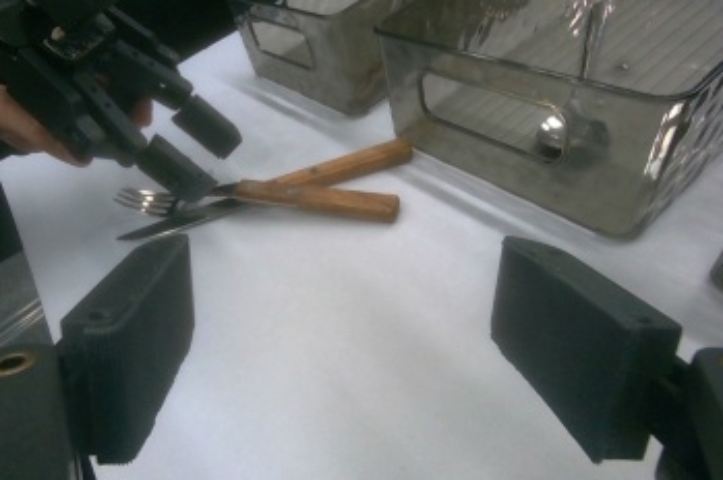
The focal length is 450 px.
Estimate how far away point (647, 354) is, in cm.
6.5
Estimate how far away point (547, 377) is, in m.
0.083
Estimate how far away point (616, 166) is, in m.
0.177
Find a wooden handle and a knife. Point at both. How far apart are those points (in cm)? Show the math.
Wooden handle: at (371, 205), depth ≈ 24.9 cm
Knife: at (388, 154), depth ≈ 27.6 cm
Gap across the image ≈ 3.6 cm
Depth gap = 27.6 - 24.9 = 2.7 cm
Distance = √(gap across the image² + depth gap²) = √(3.6² + 2.7²) = 4.5 cm
